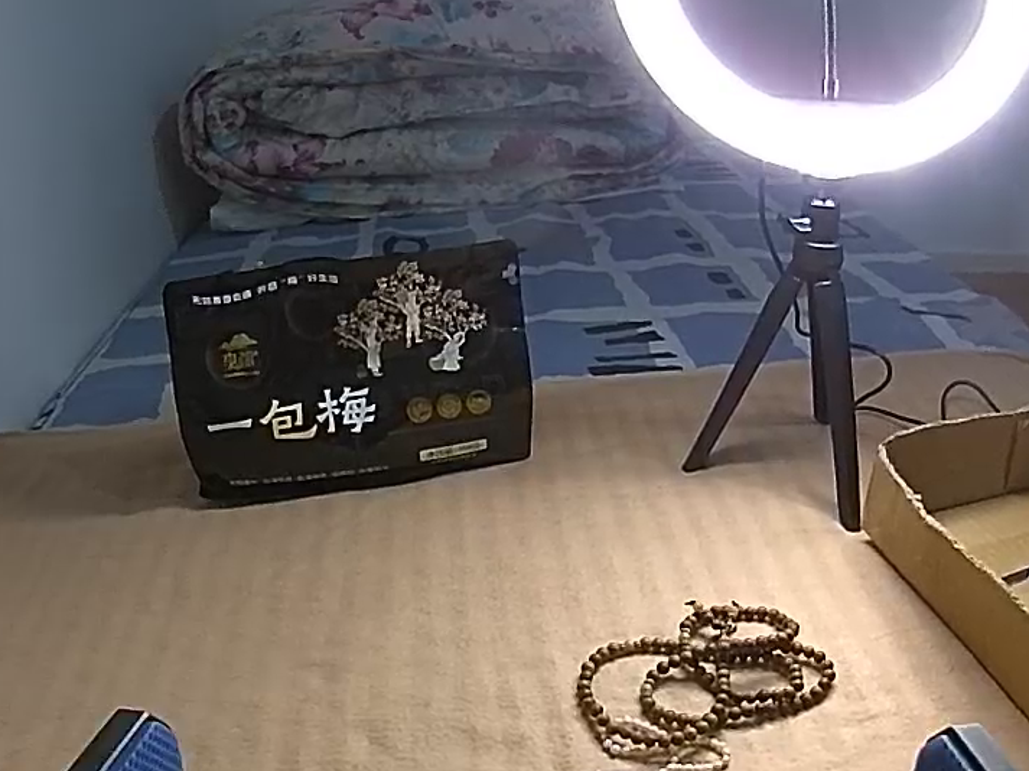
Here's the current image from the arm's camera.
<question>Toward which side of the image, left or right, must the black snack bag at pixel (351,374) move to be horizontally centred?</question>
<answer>right</answer>
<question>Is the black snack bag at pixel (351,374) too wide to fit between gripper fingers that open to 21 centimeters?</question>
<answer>nope</answer>
